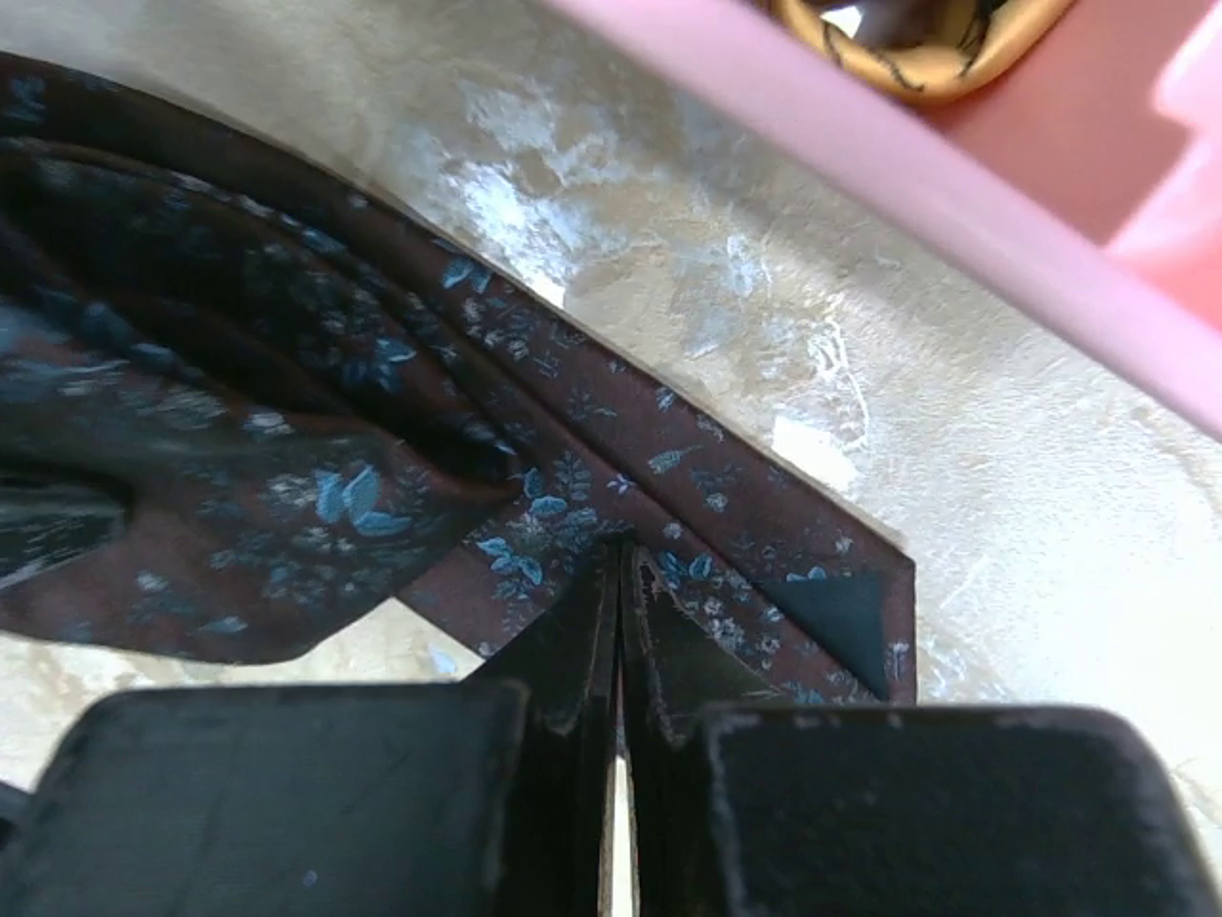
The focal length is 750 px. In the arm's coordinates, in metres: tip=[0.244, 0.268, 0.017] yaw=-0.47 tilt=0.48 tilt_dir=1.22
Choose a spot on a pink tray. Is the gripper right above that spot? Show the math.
Pink tray: pixel (1003, 191)
Spot straight below the gripper: (621, 547)
Offset right in the picture: about 0.030 m
Offset up in the picture: about 0.072 m
Picture right, in the arm's axes = (cos(yaw), sin(yaw)) = (cos(-0.47), sin(-0.47)) = (0.892, -0.453)
Picture up, in the arm's axes = (-sin(yaw), cos(yaw)) = (0.453, 0.892)
Move = offset right * picture right + offset up * picture up = 0.030 * (0.892, -0.453) + 0.072 * (0.453, 0.892) = (0.059, 0.051) m
New position = tip + move = (0.244, 0.268) + (0.059, 0.051) = (0.303, 0.319) m
Length of the move = sqrt(0.059^2 + 0.051^2) = 0.078 m
Lined up (within 0.02 m)? 0.078 >= 0.02, so no
